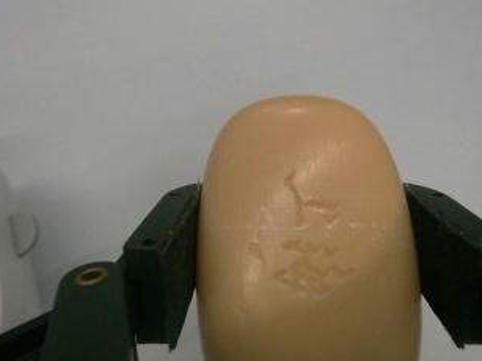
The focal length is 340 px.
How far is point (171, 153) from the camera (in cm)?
21.1
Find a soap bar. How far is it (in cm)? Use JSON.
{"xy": [308, 286], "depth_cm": 7.1}
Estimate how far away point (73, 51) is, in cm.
25.0
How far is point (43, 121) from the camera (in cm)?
21.8
